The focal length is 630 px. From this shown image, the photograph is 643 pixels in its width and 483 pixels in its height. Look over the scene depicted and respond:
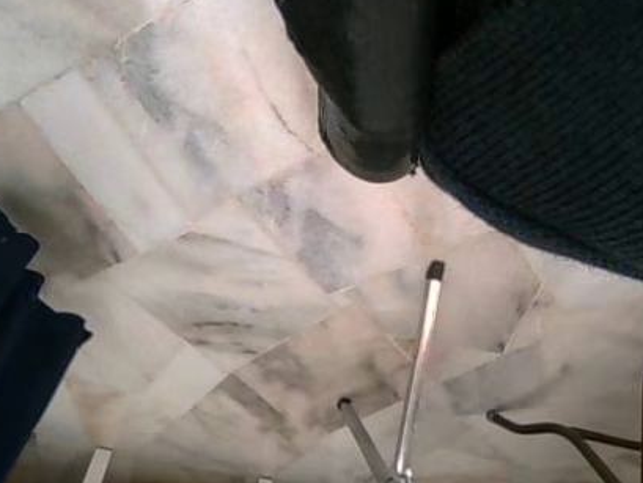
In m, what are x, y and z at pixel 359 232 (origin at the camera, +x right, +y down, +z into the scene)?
(0.058, -0.014, 0.955)

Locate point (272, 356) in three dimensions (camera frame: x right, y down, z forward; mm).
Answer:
(-88, 211, 1170)

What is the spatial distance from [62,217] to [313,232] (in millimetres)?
374

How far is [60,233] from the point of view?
3.244 ft

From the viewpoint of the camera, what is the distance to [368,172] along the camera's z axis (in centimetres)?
8.3

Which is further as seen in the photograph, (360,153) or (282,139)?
(282,139)

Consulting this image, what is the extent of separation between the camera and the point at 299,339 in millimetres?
1134

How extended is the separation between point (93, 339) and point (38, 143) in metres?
0.416

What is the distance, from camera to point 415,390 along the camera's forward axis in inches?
38.21

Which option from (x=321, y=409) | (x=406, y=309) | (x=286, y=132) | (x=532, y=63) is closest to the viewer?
(x=532, y=63)

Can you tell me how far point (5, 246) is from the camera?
0.868m

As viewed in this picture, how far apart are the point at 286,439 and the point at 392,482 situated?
0.469 meters

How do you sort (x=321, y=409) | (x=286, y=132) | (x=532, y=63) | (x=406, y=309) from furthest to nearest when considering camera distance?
(x=321, y=409)
(x=406, y=309)
(x=286, y=132)
(x=532, y=63)

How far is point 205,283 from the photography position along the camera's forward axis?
104.9 cm

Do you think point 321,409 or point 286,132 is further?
point 321,409

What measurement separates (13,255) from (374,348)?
0.602 m

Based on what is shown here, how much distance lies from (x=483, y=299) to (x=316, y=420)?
47.7 cm

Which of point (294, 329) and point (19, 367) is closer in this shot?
point (19, 367)

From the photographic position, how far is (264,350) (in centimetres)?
116.0

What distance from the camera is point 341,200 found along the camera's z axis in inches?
36.11

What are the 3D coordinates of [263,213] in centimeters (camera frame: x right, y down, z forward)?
(-8.5, -4.2, 94.0)

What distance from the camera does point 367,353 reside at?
1151mm

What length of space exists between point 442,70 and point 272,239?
91.6 centimetres
